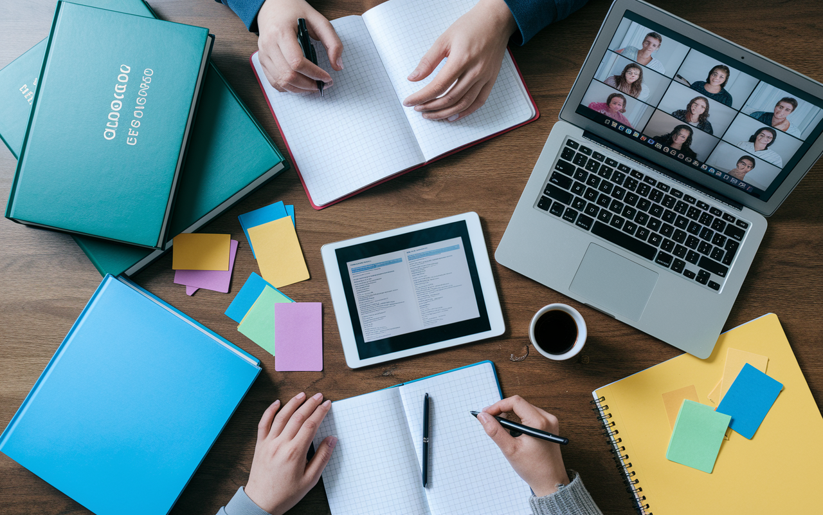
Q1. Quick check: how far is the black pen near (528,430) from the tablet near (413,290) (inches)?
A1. It comes to 9.4 in.

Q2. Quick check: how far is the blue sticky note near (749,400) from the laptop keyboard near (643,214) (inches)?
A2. It comes to 11.4 in.

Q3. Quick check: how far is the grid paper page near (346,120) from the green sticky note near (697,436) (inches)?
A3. It comes to 25.6 in.

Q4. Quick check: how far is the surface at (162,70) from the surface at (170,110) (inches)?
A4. It comes to 2.1 in.

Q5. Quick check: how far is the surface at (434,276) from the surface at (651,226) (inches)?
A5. It comes to 11.9 in.

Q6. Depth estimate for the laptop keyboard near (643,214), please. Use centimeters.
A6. That's 74.9 cm.

